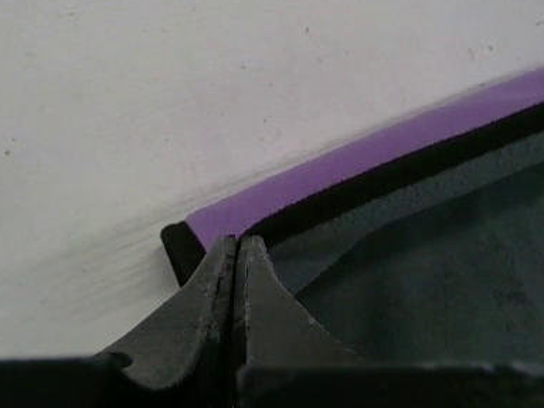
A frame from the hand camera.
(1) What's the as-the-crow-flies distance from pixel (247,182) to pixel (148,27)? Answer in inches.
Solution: Straight-line distance, pixel (247,182) to pixel (148,27): 3.7 inches.
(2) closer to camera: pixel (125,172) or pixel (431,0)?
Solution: For pixel (125,172) versus pixel (431,0), closer to the camera is pixel (125,172).
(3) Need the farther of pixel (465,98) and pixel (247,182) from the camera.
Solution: Between pixel (465,98) and pixel (247,182), the one lying at greater depth is pixel (465,98).
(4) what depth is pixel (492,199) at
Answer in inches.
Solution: Along the camera's viewing axis, pixel (492,199) is 11.5 inches out.
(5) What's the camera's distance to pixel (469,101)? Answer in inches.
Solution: The range from the camera to pixel (469,101) is 11.9 inches.
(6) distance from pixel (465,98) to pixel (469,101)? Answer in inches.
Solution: From pixel (465,98) to pixel (469,101) it is 0.2 inches.
